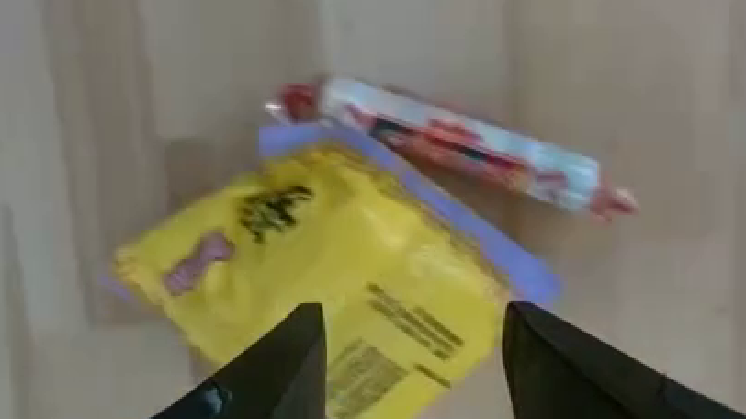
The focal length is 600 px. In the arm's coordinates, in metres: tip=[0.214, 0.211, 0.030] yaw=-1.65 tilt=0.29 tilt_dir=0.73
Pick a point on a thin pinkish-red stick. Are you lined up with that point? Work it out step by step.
Thin pinkish-red stick: at (460, 146)
Where the gripper would land: (442, 304)
Gap right in the image ≈ 0.002 m
Gap up in the image ≈ 0.034 m
Image right, in the arm's axes = (cos(yaw), sin(yaw)) = (cos(-1.65), sin(-1.65)) = (-0.079, -0.997)
Image up, in the arm's axes = (-sin(yaw), cos(yaw)) = (0.997, -0.079)
Move = gap right × image right + gap up × image up = 0.002 × (-0.079, -0.997) + 0.034 × (0.997, -0.079) = (0.034, -0.005) m
Target = tip + move = (0.214, 0.211) + (0.034, -0.005) = (0.248, 0.206) m
Distance to move = √(0.034² + (-0.005)²) = 0.034 m
Lined up (within 0.02 m)? 0.034 ≥ 0.02, so no
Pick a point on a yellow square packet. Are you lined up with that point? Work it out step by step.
Yellow square packet: at (320, 289)
Where the gripper would land: (442, 304)
Gap right in the image ≈ -0.026 m
Gap up in the image ≈ 0.004 m
Image right, in the arm's axes = (cos(yaw), sin(yaw)) = (cos(-1.65), sin(-1.65)) = (-0.079, -0.997)
Image up, in the arm's axes = (-sin(yaw), cos(yaw)) = (0.997, -0.079)
Move = gap right × image right + gap up × image up = -0.026 × (-0.079, -0.997) + 0.004 × (0.997, -0.079) = (0.006, 0.026) m
Target = tip + move = (0.214, 0.211) + (0.006, 0.026) = (0.220, 0.237) m
Distance to move = √(0.006² + 0.026²) = 0.027 m
Lined up (within 0.02 m)? 0.027 ≥ 0.02, so no
